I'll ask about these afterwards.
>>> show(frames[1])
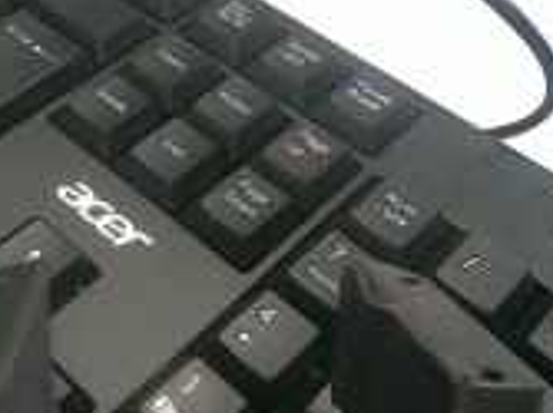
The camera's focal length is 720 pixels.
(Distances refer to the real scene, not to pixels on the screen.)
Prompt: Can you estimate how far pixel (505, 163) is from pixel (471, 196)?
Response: Approx. 1.3 cm.

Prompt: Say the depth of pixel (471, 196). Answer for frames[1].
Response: Approx. 15.6 cm.

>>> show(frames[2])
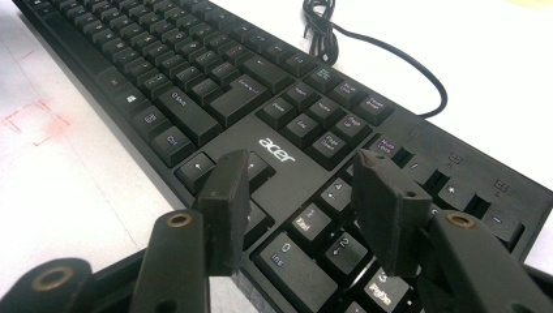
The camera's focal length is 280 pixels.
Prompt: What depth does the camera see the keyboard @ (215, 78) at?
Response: Approx. 18.4 cm.

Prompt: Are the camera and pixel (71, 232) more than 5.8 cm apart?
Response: Yes.

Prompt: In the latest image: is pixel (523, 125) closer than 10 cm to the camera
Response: No.

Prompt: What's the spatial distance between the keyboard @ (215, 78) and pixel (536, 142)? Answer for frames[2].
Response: Approx. 20.9 cm.

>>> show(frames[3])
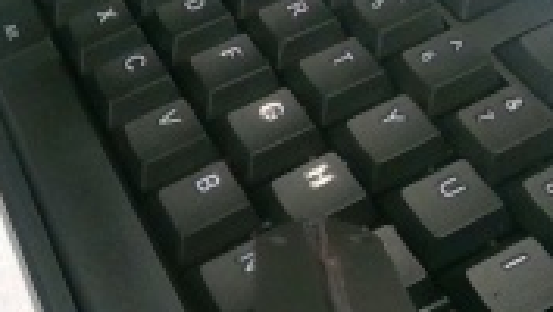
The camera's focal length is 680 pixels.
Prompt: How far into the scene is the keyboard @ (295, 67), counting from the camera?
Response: Approx. 14.4 cm.

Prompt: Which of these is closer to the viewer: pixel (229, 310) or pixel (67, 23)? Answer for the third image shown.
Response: Pixel (229, 310).

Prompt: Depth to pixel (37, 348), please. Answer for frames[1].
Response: Approx. 8.4 cm.

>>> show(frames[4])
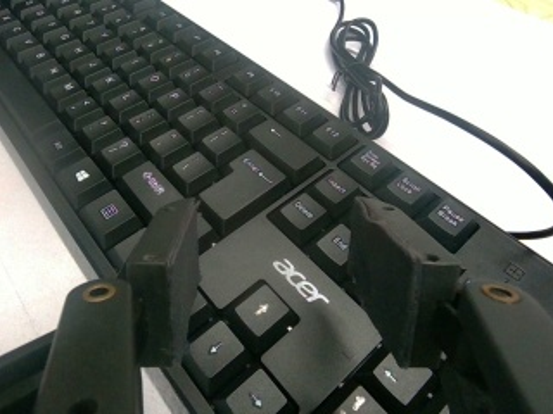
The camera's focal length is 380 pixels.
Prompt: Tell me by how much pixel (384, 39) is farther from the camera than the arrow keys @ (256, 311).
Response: Approx. 15.4 cm.

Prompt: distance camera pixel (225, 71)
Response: Approx. 20.1 cm.

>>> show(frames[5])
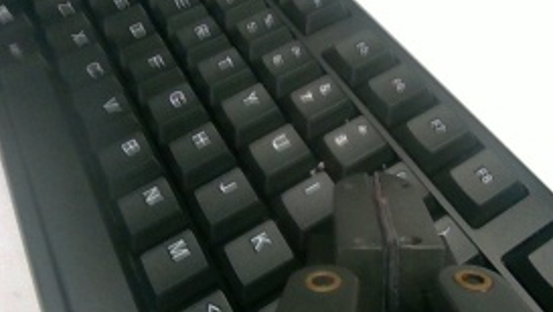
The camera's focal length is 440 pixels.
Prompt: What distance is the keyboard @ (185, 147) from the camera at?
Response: Approx. 13.1 cm.

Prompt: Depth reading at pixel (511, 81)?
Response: Approx. 15.4 cm.

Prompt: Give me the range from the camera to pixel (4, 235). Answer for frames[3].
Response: Approx. 14.7 cm.

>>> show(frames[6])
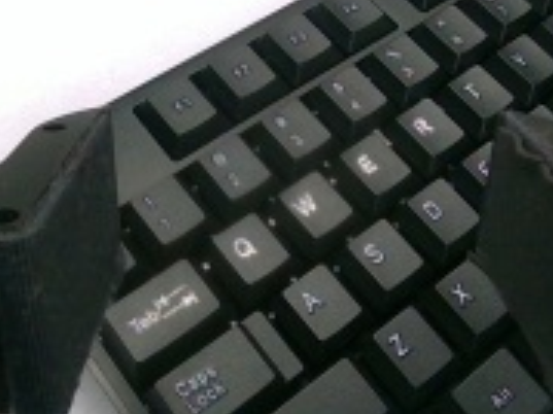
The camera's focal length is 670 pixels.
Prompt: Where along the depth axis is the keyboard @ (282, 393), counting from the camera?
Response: Approx. 14.0 cm.

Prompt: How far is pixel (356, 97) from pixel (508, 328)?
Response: Approx. 6.7 cm.

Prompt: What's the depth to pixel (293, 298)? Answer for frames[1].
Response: Approx. 13.2 cm.

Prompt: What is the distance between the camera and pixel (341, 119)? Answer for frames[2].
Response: Approx. 16.0 cm.

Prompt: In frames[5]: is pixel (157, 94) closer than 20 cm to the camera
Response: Yes.

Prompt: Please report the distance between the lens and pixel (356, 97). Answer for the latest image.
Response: Approx. 17.1 cm.

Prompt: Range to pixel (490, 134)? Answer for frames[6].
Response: Approx. 17.5 cm.

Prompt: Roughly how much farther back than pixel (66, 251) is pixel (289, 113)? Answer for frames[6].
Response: Approx. 7.9 cm.

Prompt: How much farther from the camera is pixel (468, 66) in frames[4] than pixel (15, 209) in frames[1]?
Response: 12.6 cm.

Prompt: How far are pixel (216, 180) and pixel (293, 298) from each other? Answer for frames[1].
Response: Approx. 3.2 cm.

